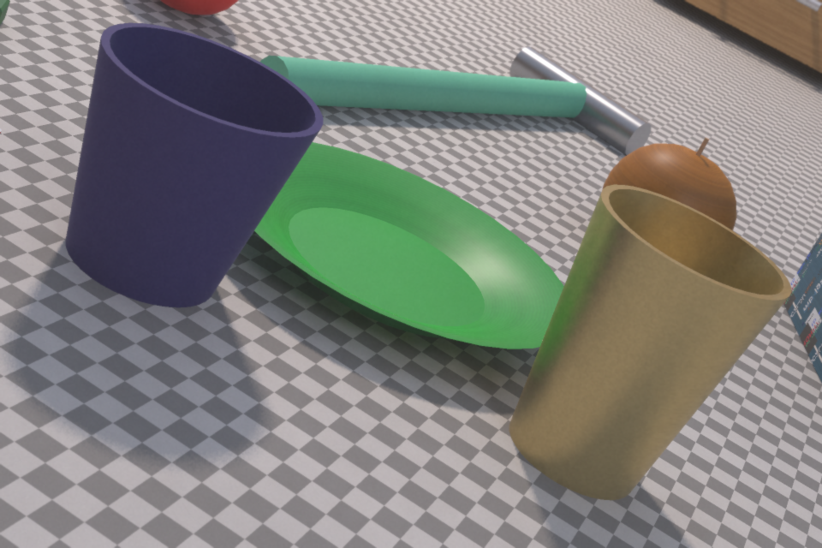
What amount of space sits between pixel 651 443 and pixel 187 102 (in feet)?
0.689

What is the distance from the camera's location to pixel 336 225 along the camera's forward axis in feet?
1.928

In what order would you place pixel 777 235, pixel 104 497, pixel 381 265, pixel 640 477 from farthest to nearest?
pixel 777 235 > pixel 381 265 > pixel 640 477 > pixel 104 497

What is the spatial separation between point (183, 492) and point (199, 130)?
0.117m

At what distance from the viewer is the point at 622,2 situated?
1.504m

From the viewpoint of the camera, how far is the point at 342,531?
39.8 cm

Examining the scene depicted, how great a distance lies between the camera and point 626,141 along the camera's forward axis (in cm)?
91.2

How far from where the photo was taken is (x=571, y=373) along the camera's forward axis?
46.6cm

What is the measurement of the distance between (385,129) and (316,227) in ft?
0.601

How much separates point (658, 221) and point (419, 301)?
10.9 cm

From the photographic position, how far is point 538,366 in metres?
0.484

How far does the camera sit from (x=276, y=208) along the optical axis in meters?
0.566

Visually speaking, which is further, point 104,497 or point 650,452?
point 650,452

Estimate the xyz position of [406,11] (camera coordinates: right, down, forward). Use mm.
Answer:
(-4, -199, 1018)

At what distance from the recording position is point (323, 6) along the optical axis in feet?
3.033

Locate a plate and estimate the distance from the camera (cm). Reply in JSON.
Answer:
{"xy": [409, 252], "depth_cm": 59.7}

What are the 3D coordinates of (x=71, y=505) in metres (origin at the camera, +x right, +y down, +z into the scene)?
(-0.090, 0.062, 0.356)

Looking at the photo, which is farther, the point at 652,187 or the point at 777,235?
the point at 777,235

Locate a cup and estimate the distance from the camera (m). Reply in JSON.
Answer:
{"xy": [180, 161], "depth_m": 0.433}
